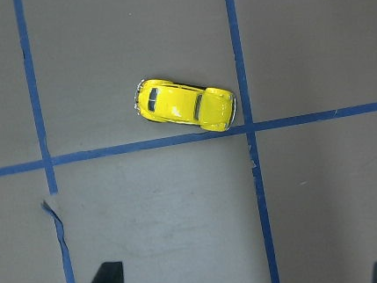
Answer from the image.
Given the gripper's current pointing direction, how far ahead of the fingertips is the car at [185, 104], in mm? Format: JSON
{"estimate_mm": 285}
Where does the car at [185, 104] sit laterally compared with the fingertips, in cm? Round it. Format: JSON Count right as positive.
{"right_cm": -4}
